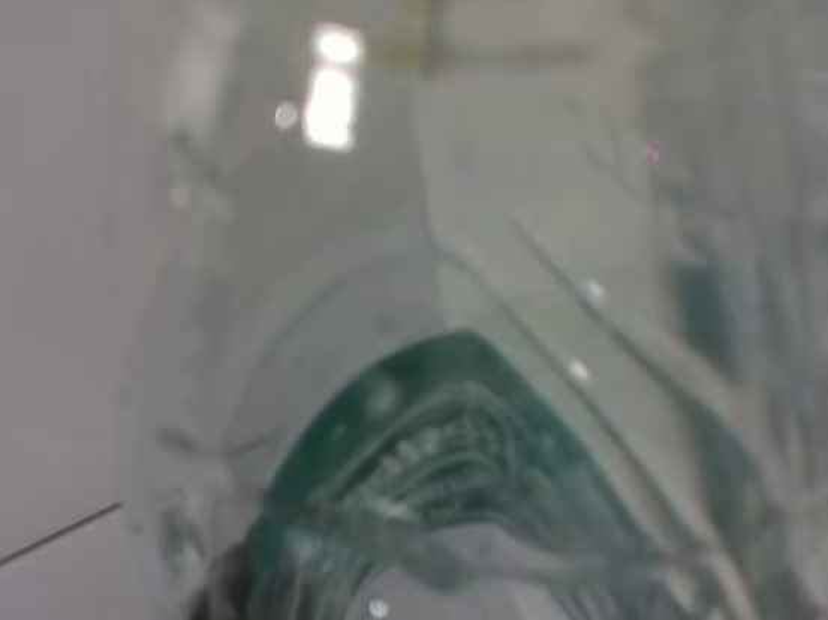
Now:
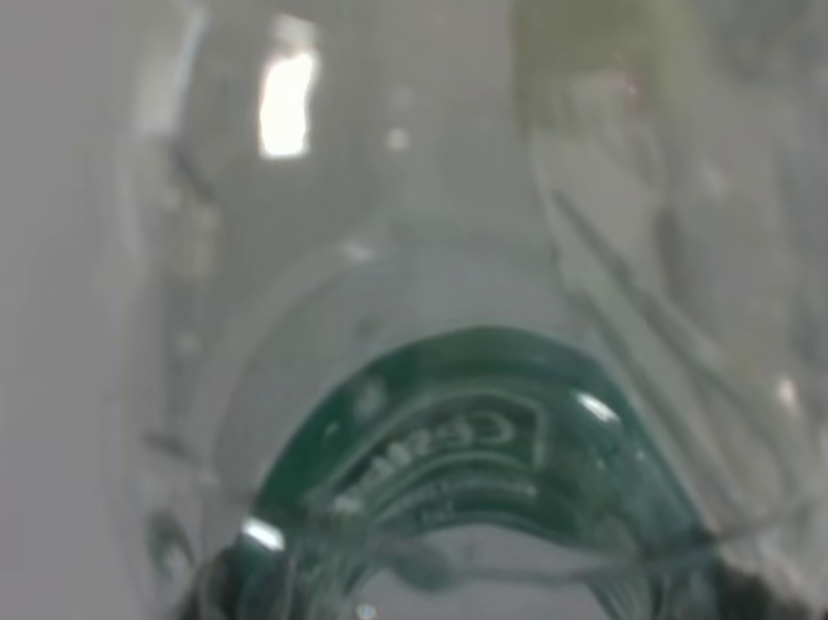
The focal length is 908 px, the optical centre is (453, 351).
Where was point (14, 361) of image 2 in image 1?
out of view
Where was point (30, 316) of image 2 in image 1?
out of view
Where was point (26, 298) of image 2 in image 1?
out of view
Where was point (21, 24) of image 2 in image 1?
out of view
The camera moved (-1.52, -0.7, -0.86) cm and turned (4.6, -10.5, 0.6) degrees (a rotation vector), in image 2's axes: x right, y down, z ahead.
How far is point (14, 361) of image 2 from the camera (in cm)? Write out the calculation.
Match in image 1: out of view, so can't triangulate
Depth ≈ 28.3 cm
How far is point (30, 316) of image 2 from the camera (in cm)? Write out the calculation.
Match in image 1: out of view, so can't triangulate
Depth ≈ 28.4 cm
